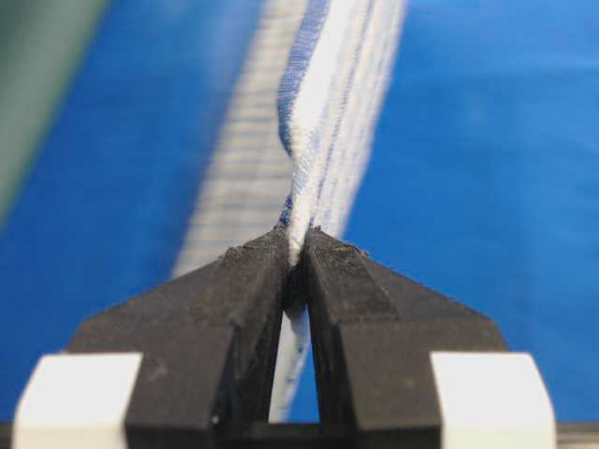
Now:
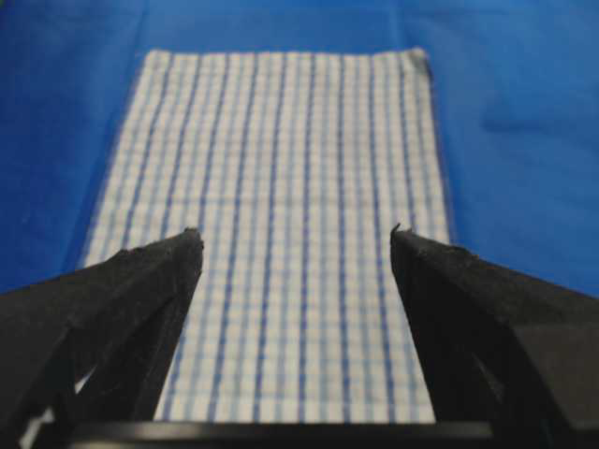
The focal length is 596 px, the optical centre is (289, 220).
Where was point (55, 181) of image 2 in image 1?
[166, 165]
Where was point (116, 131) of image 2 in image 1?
[228, 98]
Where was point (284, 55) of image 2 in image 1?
out of view
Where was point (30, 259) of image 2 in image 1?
[142, 258]
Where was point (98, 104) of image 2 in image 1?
[207, 70]
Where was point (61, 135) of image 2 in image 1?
[170, 111]
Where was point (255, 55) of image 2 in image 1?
out of view
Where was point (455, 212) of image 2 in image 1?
out of view
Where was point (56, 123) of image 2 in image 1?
[164, 98]
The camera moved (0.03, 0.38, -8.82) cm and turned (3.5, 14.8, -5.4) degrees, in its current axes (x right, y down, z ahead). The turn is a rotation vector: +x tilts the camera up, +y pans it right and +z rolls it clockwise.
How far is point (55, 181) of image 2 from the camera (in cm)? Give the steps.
Match in image 1: (166, 165)
Lens distortion: small
Without the rotation = (166, 165) rotated by (-3.5, -14.8, 5.4) degrees = (-2, 178)
Parallax in x = -2 - 55 = -57 px
Pixels from centre = -2 - 289 = -291 px
Depth = (focal length * move right - pixels from centre * move ahead) / parallax = (596 * 0.03 - (-291) * (-8.82)) / (-57) = (17.88 - 2566.62) / (-57) = -2548.74 / (-57) = 44.7 cm
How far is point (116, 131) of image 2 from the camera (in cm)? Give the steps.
Match in image 1: (228, 98)
Lens distortion: small
Without the rotation = (228, 98) rotated by (-3.5, -14.8, 5.4) degrees = (77, 117)
Parallax in x = 77 - 116 = -39 px
Pixels from centre = 77 - 289 = -212 px
Depth = (focal length * move right - pixels from centre * move ahead) / parallax = (596 * 0.03 - (-212) * (-8.82)) / (-39) = (17.88 - 1869.84) / (-39) = -1851.96 / (-39) = 47.5 cm
